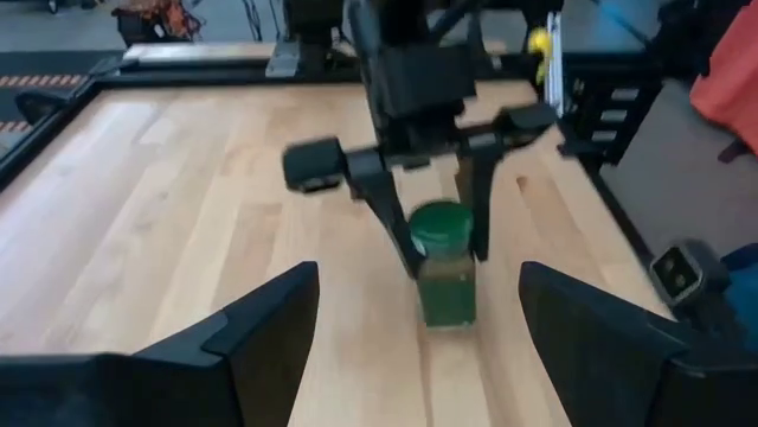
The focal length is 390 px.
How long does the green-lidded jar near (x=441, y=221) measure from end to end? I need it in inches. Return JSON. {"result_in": 3.8}
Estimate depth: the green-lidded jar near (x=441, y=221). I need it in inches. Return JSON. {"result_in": 10.2}
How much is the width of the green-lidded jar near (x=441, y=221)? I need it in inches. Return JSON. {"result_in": 1.3}
